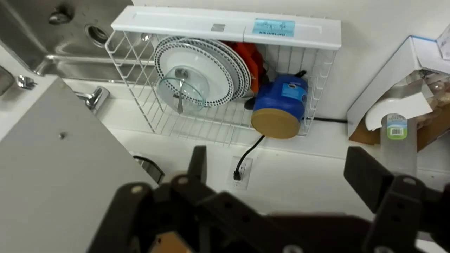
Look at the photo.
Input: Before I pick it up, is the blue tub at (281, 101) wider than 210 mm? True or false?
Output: false
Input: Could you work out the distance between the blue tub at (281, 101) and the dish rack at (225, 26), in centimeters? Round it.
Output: Straight line: 27 cm.
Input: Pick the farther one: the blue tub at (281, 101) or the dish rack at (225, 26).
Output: I think the blue tub.
